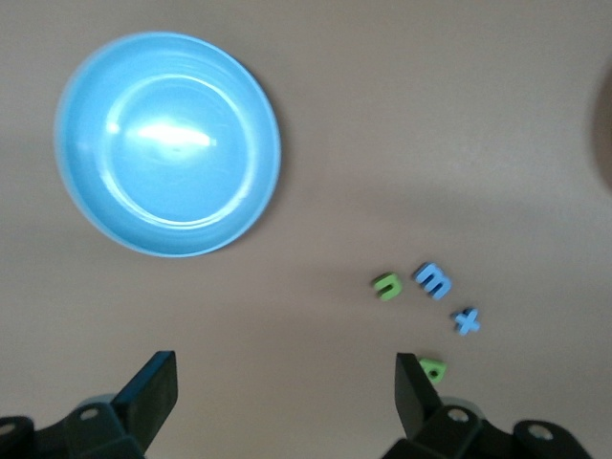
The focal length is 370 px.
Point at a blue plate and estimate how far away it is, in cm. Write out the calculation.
Pixel: (168, 142)
Edge pixels: (56, 144), (279, 144)
Size in the image = 279 − 56 = 223 px
Actual size ≈ 19.9 cm
Depth = focal length × actual size ÷ size in the image = 370 × 19.9 ÷ 223 = 33.0 cm
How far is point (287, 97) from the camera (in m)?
0.350
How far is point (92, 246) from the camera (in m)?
0.369
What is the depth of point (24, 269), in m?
0.371
